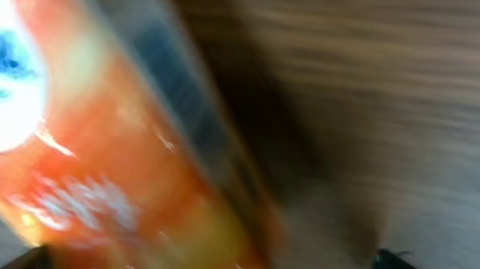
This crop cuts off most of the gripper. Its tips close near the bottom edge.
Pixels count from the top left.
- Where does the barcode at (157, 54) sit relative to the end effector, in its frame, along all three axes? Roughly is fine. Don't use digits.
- nine millimetres left / fifty-three millimetres up / six millimetres back
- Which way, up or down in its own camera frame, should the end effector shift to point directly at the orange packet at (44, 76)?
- up
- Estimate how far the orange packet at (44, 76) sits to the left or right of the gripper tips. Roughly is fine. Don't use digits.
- twenty-six millimetres left
